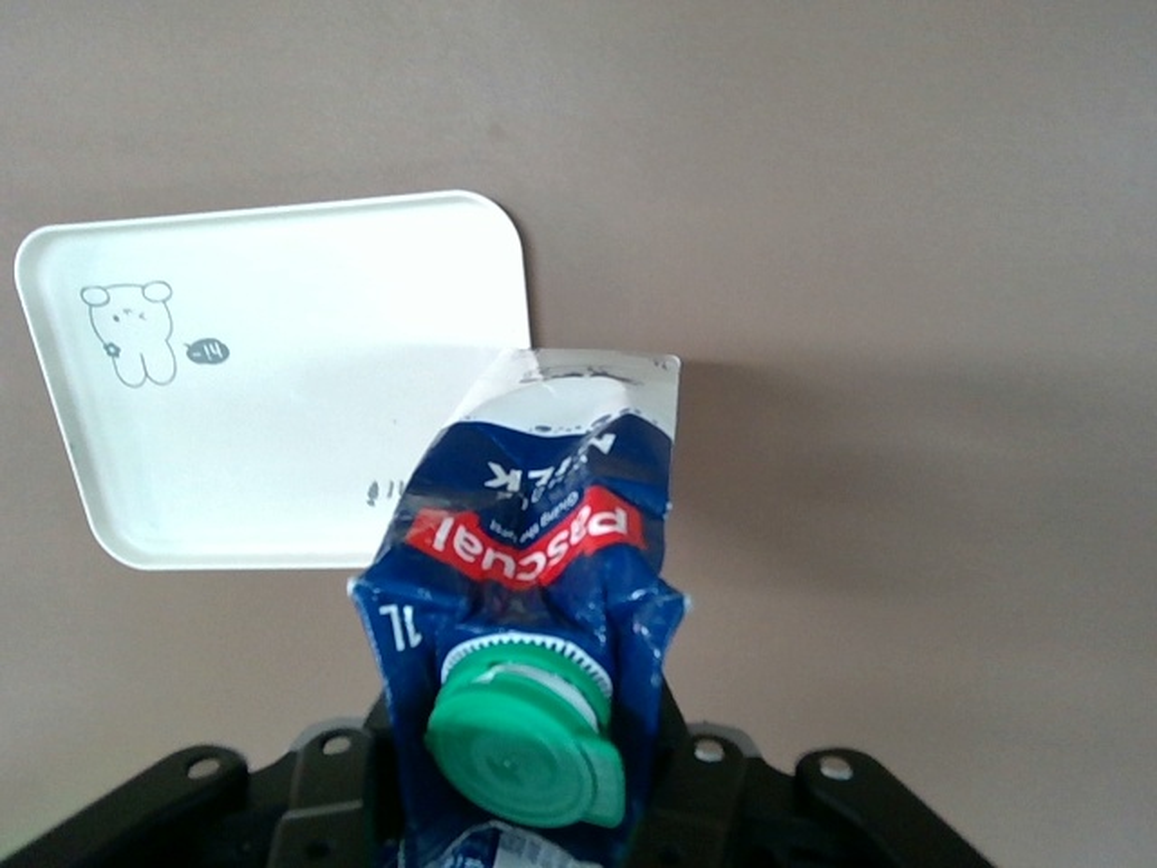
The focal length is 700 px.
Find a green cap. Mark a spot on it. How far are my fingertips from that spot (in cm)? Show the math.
Where the fingertips would meet: pixel (536, 691), depth: about 16.4 cm
Green cap: pixel (516, 733), depth: about 10.3 cm
Forward = object depth - fingertip depth = 10.3 - 16.4 = -6.1 cm
Right of the fingertips: about 0.1 cm
Down from the fingertips: about -1.6 cm
Total distance = sqrt(forward^2 + right^2 + down^2) = sqrt((-6.1)^2 + 0.1^2 + (-1.6)^2) = 6.3 cm
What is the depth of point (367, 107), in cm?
37.7
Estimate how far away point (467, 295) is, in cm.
39.9
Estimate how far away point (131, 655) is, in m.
0.503
